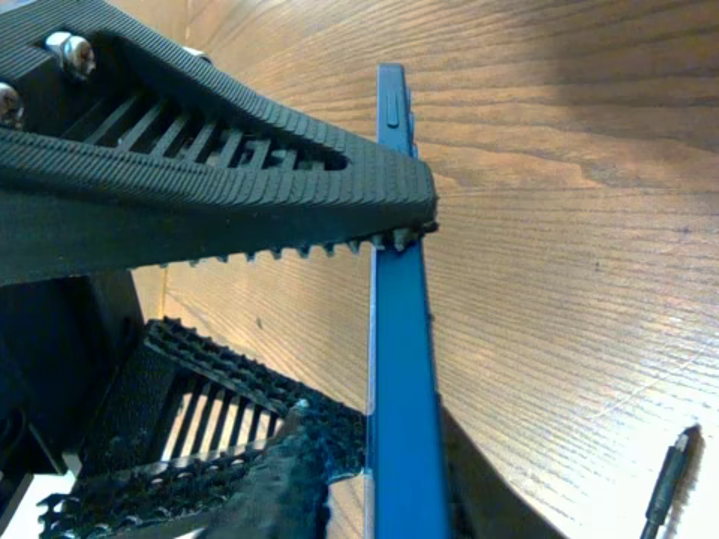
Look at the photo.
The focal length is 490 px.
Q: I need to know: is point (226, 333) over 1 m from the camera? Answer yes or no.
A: no
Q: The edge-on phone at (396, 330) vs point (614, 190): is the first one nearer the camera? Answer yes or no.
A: yes
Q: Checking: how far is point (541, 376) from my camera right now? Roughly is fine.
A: 24 cm
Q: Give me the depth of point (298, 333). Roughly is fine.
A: 45 cm
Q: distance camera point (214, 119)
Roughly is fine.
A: 8 cm
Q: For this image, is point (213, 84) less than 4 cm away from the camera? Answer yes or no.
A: no
